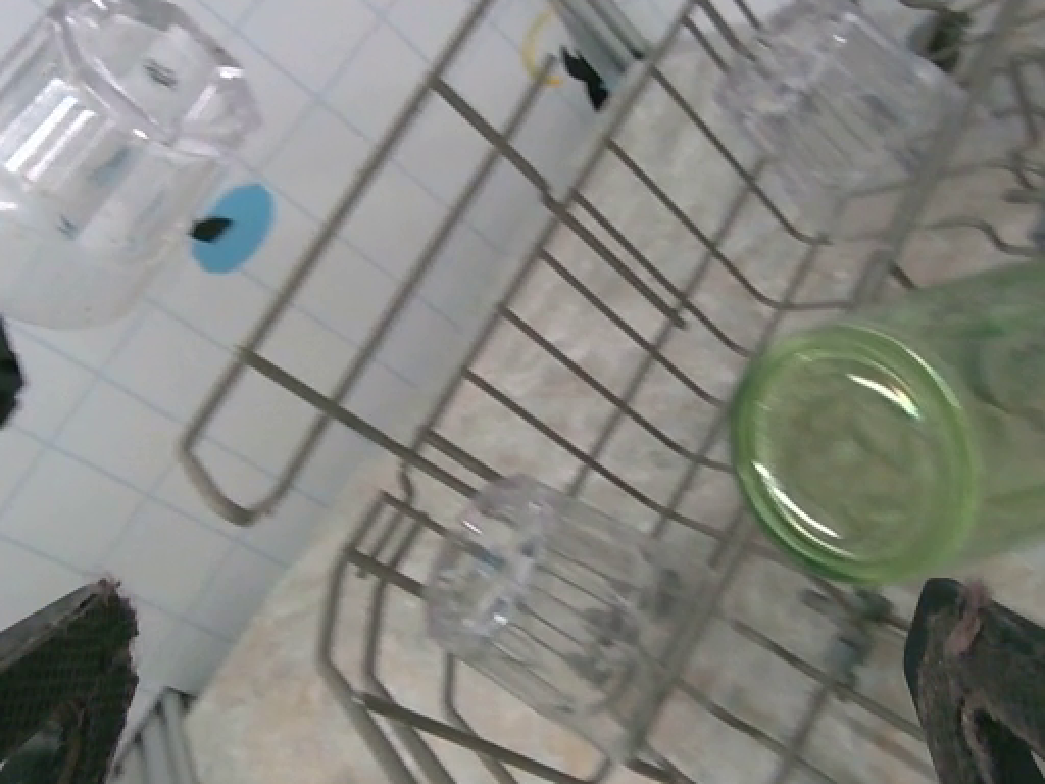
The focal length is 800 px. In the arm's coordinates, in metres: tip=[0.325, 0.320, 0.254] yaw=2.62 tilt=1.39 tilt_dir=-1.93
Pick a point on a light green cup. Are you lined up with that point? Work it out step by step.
Light green cup: at (923, 435)
Where the gripper would land if lowered straight down: below the image
Gap right in the image ≈ 0.037 m
Gap up in the image ≈ 0.068 m
Image right, in the arm's axes = (cos(yaw), sin(yaw)) = (cos(2.62), sin(2.62)) = (-0.867, 0.498)
Image up, in the arm's axes = (-sin(yaw), cos(yaw)) = (-0.498, -0.867)
Move = gap right · image right + gap up · image up = 0.037 · (-0.867, 0.498) + 0.068 · (-0.498, -0.867) = (-0.066, -0.041) m
New position = tip + move = (0.325, 0.320) + (-0.066, -0.041) = (0.259, 0.279) m
Distance to move = √((-0.066)² + (-0.041)²) = 0.078 m
Lined up (within 0.02 m)? 0.078 ≥ 0.02, so no
